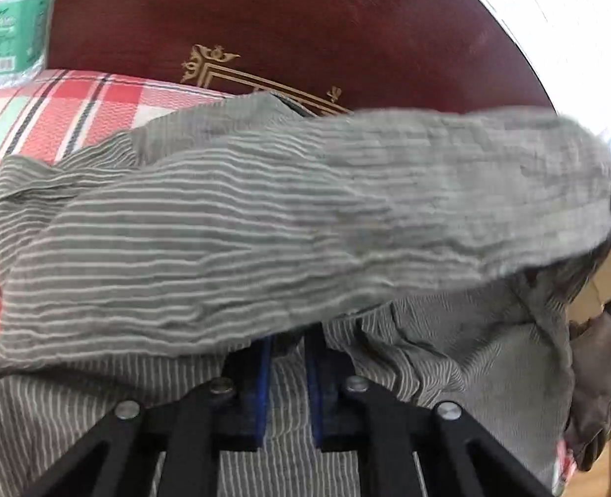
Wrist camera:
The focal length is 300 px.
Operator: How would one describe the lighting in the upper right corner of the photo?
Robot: Very bright and overexposed
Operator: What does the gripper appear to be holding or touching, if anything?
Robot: The gripper appears to be touching grey striped fabric.
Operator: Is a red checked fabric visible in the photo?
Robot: Yes, a red checked fabric is visible on the left side of the photo.
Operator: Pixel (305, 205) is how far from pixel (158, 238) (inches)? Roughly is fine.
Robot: roughly 2 inches
